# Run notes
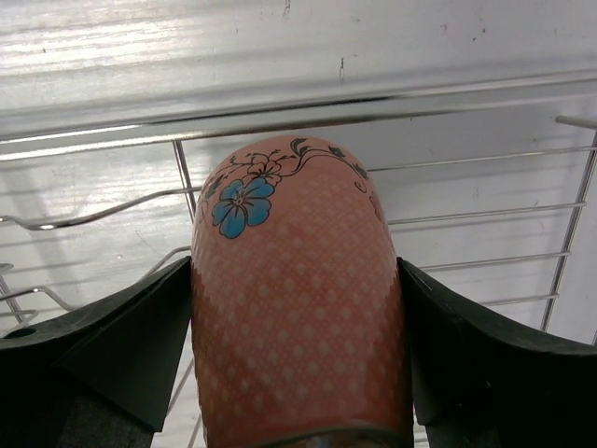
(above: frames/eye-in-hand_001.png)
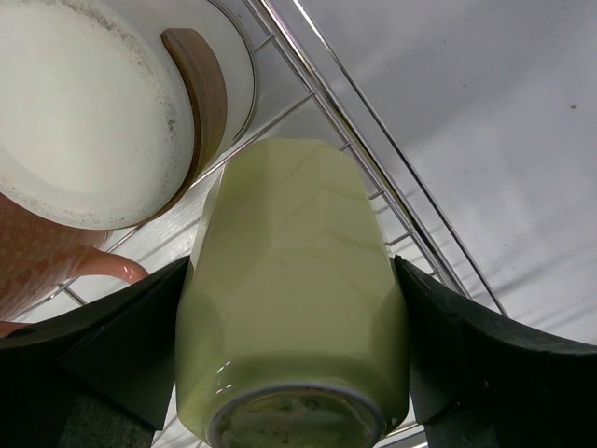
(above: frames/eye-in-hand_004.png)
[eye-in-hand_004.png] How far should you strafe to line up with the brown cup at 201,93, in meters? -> 0.023 left
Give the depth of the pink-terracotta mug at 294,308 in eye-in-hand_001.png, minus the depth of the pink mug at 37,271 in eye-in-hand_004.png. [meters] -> -0.054
